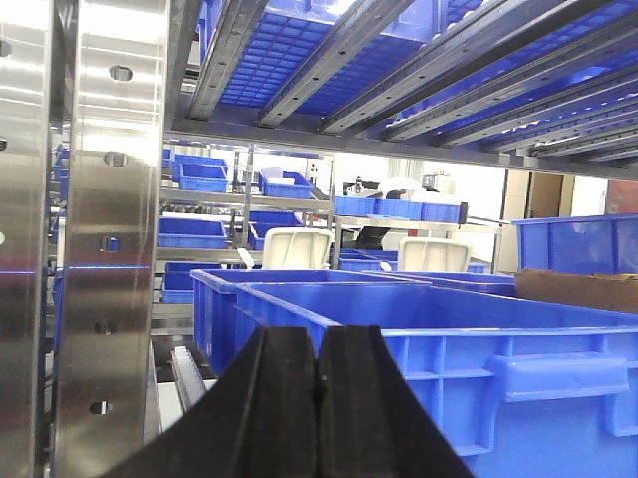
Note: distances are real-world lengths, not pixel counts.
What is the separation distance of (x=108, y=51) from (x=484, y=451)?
336 mm

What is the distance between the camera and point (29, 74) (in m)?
0.250

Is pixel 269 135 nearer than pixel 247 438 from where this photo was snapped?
No

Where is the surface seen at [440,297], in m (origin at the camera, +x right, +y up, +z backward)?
(0.201, -0.120, -0.748)

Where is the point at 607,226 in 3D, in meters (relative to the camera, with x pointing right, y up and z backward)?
(0.580, -0.017, -0.958)

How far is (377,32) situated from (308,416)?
59.1cm

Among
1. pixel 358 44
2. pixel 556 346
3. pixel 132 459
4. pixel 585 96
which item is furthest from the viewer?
pixel 585 96

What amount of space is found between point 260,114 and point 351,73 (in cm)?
25.6

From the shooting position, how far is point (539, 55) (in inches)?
28.06

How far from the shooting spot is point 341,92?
3.066 ft

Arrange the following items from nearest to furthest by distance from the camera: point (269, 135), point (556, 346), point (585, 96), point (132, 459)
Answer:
point (132, 459), point (556, 346), point (585, 96), point (269, 135)

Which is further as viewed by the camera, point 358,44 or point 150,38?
point 358,44

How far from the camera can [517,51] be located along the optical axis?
686mm

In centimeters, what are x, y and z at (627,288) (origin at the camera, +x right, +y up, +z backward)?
(41.6, -9.2, -64.5)

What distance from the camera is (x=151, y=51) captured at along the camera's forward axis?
285 mm

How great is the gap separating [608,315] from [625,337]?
0.153 metres

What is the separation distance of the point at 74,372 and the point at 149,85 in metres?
0.171

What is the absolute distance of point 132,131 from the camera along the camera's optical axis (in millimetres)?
288

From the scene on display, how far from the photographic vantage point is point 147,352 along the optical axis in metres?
0.299

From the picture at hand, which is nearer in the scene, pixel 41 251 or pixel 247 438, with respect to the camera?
pixel 247 438

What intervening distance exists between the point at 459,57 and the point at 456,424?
1.736ft

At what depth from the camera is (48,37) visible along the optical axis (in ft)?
0.846

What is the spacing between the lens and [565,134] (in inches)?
42.32
